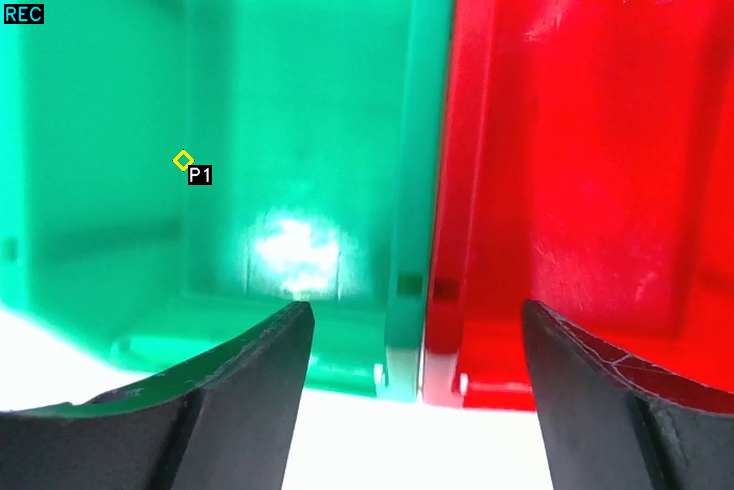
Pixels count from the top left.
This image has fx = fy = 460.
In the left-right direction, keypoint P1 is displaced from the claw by 3.8 inches left.
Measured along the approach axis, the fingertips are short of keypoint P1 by 2.8 inches.
